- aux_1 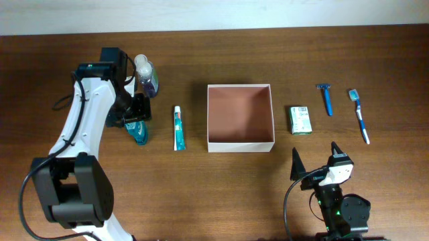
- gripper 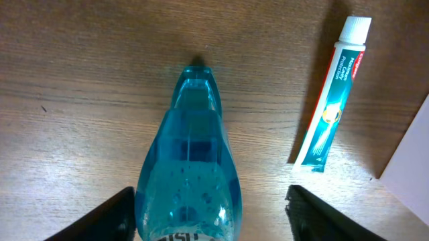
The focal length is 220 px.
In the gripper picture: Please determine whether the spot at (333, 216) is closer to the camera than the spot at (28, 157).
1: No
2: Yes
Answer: 2
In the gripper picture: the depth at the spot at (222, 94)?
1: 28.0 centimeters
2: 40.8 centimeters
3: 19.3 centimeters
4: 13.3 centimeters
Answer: 3
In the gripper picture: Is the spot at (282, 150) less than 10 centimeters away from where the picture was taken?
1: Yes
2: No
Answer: 2
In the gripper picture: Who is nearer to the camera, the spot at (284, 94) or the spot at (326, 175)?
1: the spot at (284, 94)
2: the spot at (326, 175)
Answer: 1
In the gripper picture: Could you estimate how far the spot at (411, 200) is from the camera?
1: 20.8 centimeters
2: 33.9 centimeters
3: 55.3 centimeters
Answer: 1
